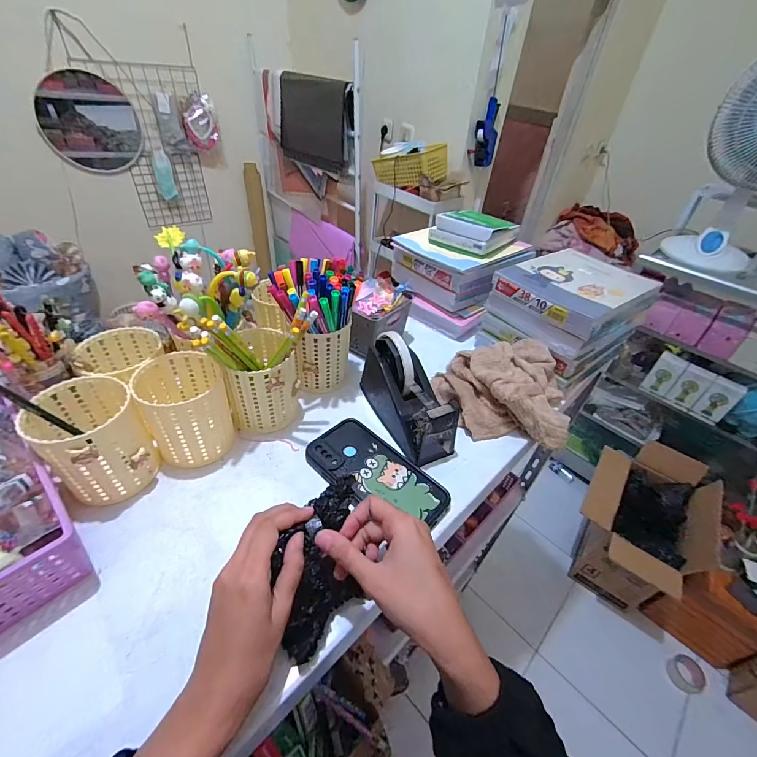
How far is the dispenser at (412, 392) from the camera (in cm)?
45.7
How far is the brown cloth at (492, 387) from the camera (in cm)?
50.8
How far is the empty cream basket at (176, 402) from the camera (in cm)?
41.1
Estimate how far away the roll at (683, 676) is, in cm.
120.7
